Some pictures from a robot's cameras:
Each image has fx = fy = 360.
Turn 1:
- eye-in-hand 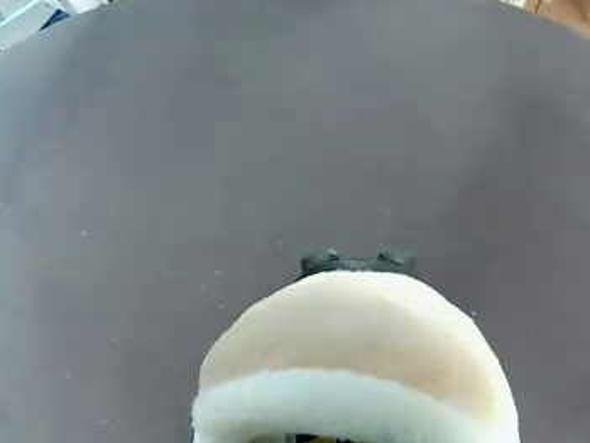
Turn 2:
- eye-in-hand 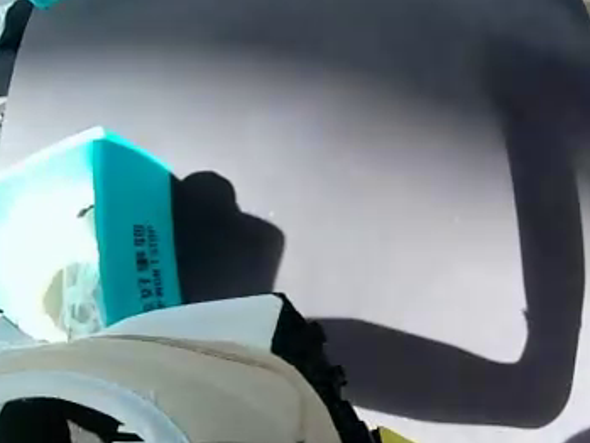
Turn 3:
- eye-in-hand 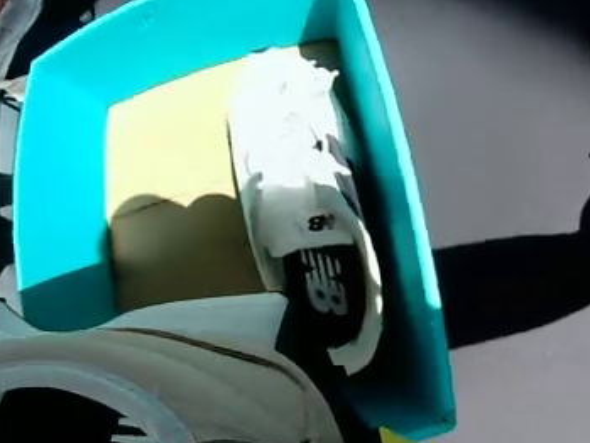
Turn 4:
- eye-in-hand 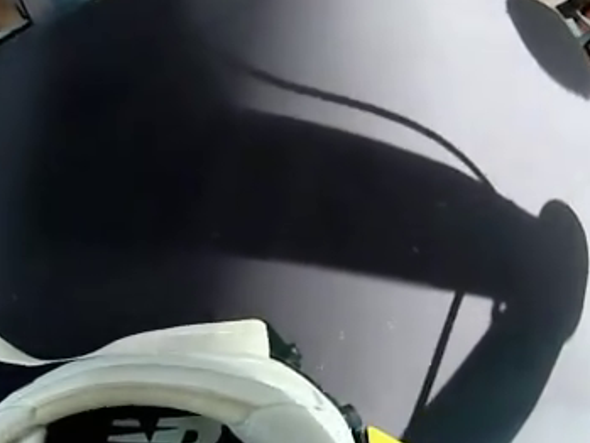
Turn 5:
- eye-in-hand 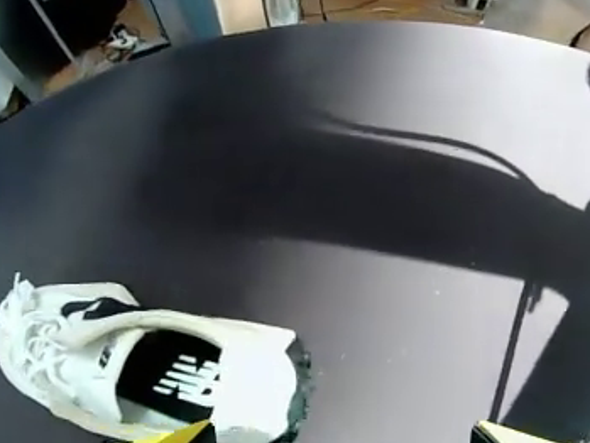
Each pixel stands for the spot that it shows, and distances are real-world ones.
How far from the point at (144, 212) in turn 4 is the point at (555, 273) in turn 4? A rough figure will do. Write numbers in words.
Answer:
Three hundred fifty-two millimetres
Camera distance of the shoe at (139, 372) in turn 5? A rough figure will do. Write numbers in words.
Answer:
Two hundred eleven millimetres
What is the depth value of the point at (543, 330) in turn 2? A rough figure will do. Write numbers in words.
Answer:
Three hundred forty millimetres
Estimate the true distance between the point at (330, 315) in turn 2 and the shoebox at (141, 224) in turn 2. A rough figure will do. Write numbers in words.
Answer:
Two hundred fourteen millimetres
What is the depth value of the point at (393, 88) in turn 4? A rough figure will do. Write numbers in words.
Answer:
Two hundred eighty-five millimetres
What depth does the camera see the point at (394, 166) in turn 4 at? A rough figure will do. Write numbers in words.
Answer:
Two hundred sixty-four millimetres
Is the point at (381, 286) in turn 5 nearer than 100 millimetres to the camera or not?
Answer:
Nope
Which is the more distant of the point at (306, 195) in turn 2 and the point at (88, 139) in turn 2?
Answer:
The point at (306, 195) in turn 2
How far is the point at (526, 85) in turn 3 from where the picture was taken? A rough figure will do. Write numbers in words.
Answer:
Three hundred thirty-four millimetres
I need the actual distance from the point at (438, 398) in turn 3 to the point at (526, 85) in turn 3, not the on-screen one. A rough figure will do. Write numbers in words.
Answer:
Three hundred sixty-one millimetres
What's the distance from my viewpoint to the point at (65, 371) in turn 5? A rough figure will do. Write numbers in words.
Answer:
One hundred seventy-eight millimetres
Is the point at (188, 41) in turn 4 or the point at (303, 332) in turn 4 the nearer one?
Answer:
The point at (303, 332) in turn 4
